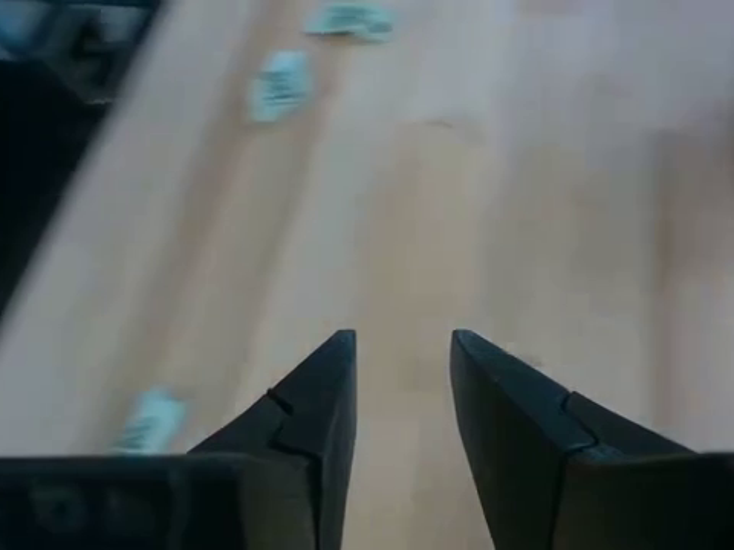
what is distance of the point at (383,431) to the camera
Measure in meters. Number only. 0.219
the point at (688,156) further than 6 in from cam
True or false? true
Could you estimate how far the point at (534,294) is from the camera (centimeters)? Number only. 23.5
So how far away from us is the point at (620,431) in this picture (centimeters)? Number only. 6.4
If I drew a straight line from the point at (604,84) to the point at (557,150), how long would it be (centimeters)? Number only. 5.3
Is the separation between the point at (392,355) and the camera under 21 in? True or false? true
